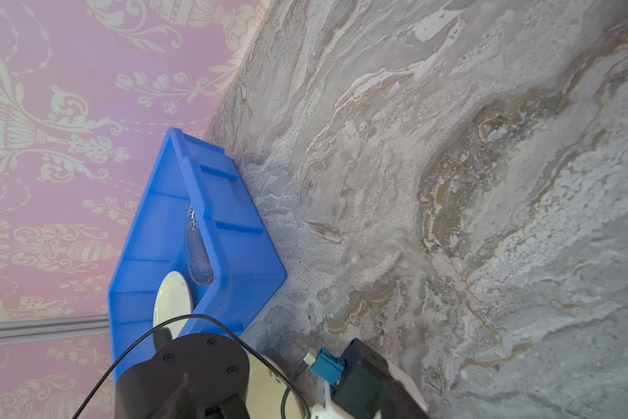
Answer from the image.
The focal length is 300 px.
Question: How far is the blue bin at (194, 178) beyond where the jaws currently end, along the gripper axis? Give it in mm. A rough figure will do.
Answer: 257 mm

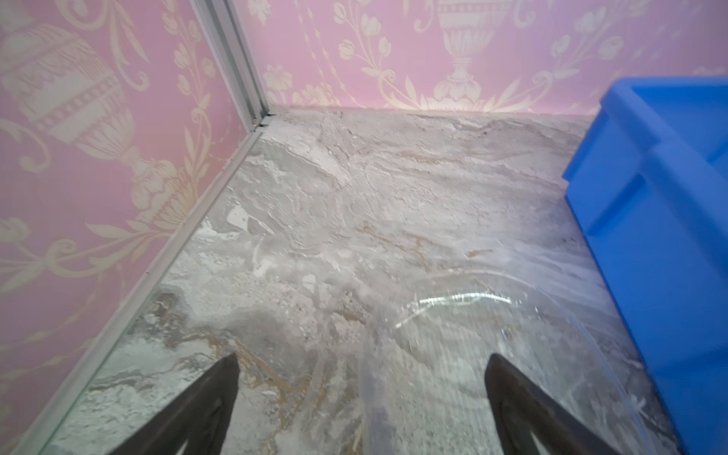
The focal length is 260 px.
Question: How far is the plastic bin at (645, 174) beyond where the jaws currently end, along the gripper axis? Give it in mm. A rough figure will do.
Answer: 79 mm

